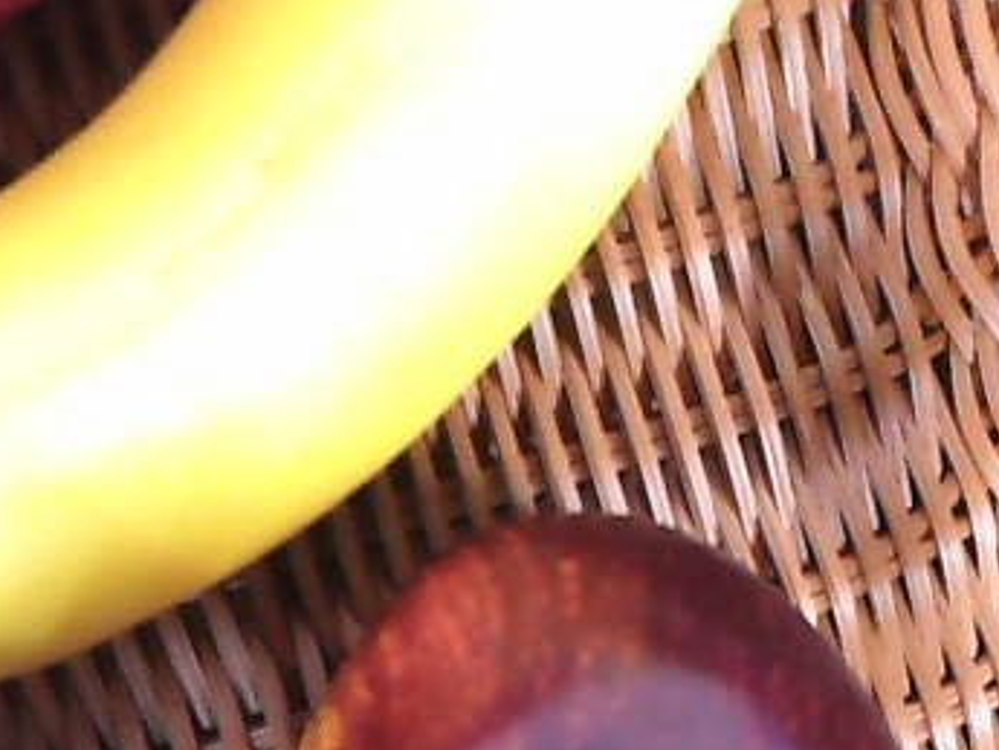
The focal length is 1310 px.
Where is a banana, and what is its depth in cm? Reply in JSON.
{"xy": [56, 412], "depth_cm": 10.6}
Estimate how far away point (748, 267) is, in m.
0.16
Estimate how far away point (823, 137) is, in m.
0.16
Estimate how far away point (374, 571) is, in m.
0.16
